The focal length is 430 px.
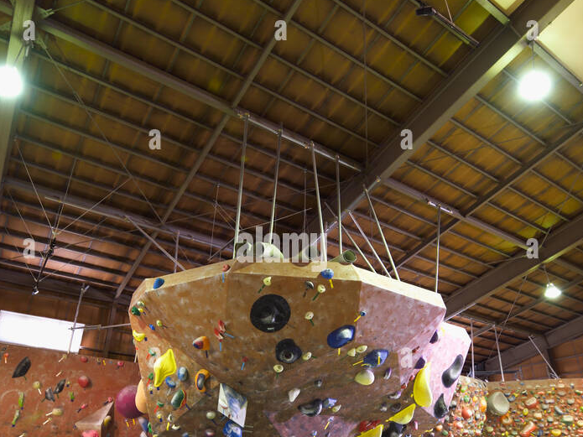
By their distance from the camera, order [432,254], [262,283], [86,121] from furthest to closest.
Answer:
[432,254]
[86,121]
[262,283]

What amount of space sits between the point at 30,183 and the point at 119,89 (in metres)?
3.97

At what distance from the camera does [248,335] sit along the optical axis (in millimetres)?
4852

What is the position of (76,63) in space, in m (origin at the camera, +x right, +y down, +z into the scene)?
(-4.30, -2.98, 9.00)

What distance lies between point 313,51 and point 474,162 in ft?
17.6

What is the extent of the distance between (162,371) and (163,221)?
7.36 meters

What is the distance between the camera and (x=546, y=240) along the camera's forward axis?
1410 centimetres

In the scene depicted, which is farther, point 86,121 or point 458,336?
point 86,121

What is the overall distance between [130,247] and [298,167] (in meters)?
6.84

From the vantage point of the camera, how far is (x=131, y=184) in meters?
11.5

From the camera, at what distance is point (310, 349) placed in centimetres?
493

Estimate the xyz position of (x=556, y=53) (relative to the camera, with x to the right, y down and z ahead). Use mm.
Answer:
(5407, -3246, 9538)

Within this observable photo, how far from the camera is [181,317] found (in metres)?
5.10

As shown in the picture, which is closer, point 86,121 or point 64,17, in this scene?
point 64,17

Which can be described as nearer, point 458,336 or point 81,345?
point 458,336

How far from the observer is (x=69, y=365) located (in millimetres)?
8566

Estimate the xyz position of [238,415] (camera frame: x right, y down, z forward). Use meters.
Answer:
(-0.68, 2.53, 5.06)

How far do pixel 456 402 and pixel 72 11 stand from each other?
11.7m

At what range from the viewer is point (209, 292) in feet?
15.9

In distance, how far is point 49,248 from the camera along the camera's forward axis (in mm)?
11435

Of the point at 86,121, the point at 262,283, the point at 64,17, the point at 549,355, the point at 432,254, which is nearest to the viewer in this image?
the point at 262,283

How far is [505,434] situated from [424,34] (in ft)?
33.4

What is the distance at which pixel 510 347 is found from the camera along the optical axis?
76.7 ft
